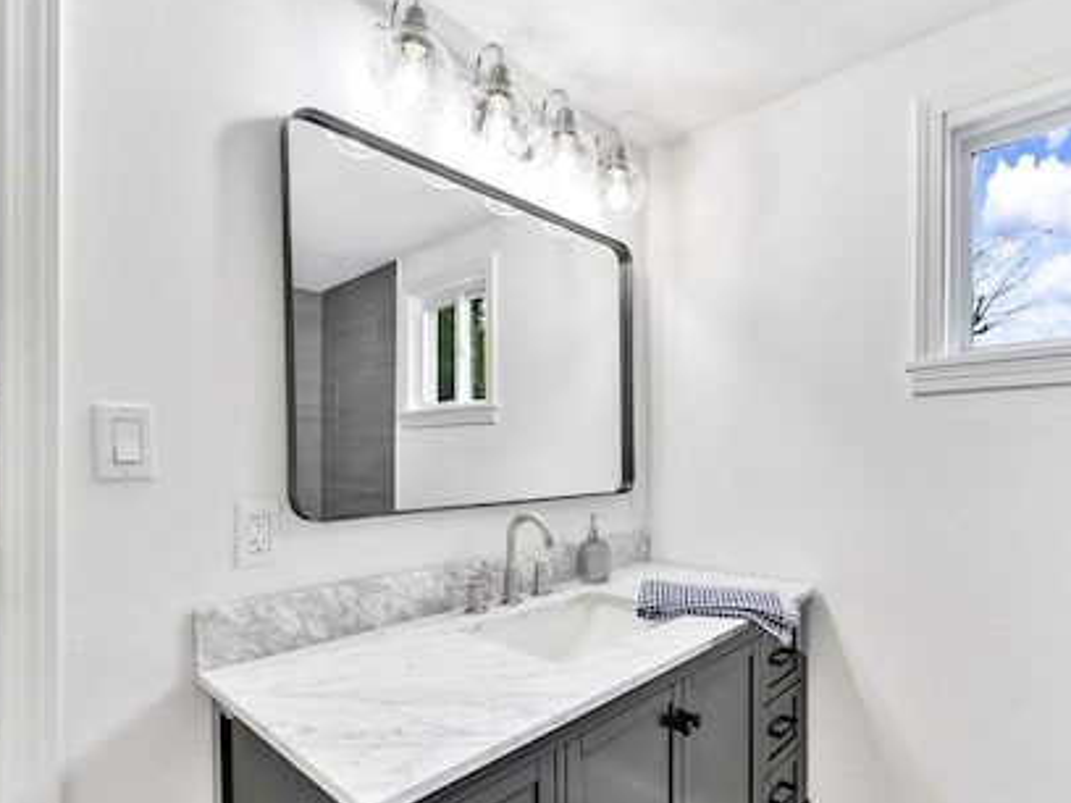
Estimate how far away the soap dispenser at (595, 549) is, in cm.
178.2
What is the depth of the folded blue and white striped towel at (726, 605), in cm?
152.0
